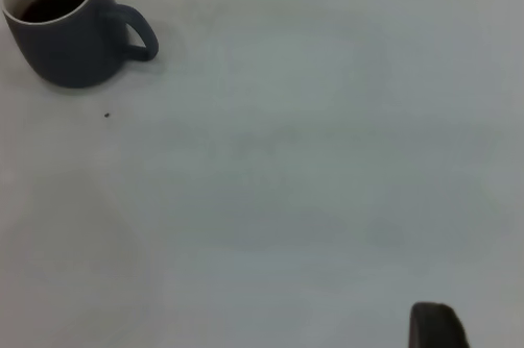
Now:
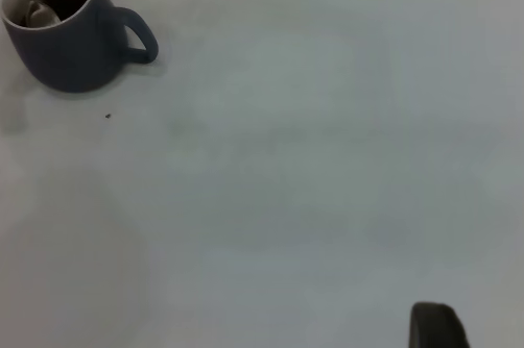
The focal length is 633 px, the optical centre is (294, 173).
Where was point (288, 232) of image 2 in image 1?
[288, 231]
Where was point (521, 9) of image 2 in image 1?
[522, 11]
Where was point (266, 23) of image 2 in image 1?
[267, 22]
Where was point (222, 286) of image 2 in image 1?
[221, 284]
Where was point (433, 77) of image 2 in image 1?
[434, 78]
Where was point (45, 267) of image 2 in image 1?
[43, 263]
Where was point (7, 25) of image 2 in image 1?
[8, 19]
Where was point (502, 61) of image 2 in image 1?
[503, 63]
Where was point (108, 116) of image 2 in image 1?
[107, 114]
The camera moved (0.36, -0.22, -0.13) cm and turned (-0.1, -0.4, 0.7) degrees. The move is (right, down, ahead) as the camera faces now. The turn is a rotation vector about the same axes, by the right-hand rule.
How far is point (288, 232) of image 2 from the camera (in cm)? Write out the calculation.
In image 1: (288, 231)
Lens distortion: small
Corrected for the turn = (288, 231) rotated by (0.1, 0.4, -0.7) degrees = (293, 230)
Shift in x = 293 − 288 = 5 px, too small to triangulate
Depth by eye ≈ 51.7 cm
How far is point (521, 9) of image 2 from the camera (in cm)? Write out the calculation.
In image 1: (522, 11)
Lens distortion: small
Corrected for the turn = (522, 11) rotated by (0.1, 0.4, -0.7) degrees = (525, 7)
Shift in x = 525 − 521 = 4 px, too small to triangulate
Depth by eye ≈ 63.4 cm
